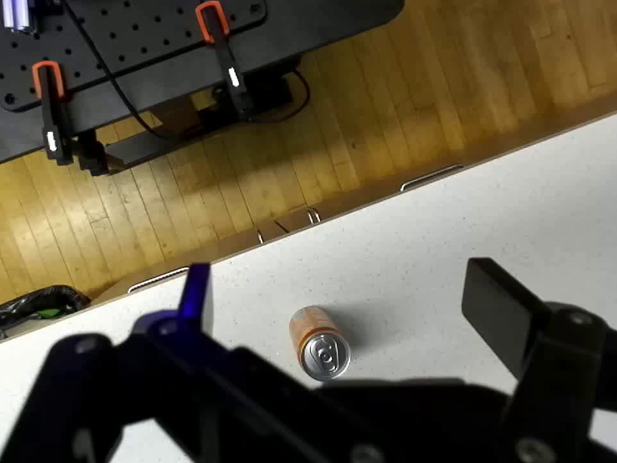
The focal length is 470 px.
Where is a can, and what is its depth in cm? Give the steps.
Pixel: (319, 341)
Endpoints: (298, 356), (338, 329)
Size in the image = √((338 − 298)² + (356 − 329)²) = 48 px
True size ≈ 5.0 cm
Depth = focal length × true size ÷ size in the image = 470 × 5.0 ÷ 48 = 49.0 cm
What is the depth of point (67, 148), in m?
0.488
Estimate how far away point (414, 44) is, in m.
1.403
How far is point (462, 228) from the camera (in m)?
0.589
